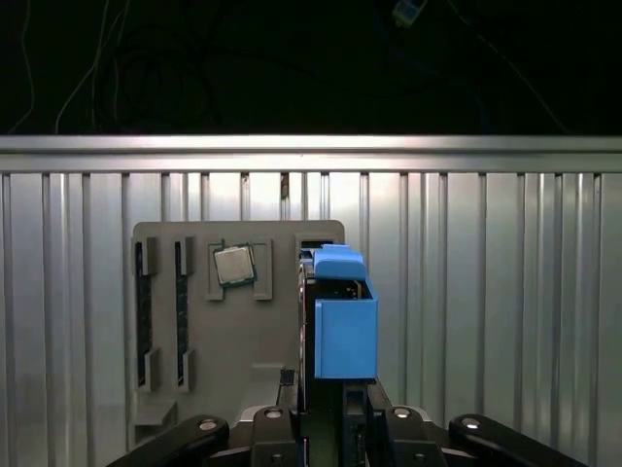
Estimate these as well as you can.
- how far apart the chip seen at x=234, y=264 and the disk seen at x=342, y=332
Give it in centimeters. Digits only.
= 26.4
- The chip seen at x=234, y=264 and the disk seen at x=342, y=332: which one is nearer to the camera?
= disk
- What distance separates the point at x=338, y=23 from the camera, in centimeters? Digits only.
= 115.9
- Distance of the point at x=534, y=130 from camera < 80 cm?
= No.
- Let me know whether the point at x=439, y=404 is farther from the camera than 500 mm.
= No.
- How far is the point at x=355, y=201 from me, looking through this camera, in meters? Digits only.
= 0.386
